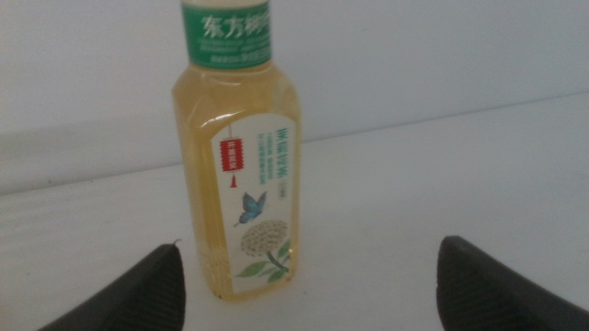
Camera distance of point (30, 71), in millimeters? 318mm
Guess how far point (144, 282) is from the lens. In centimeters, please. 9.4cm
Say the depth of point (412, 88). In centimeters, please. 45.5cm
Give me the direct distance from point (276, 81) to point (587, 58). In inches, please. 18.9in
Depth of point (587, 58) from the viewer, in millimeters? 525mm
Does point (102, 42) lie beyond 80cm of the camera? no
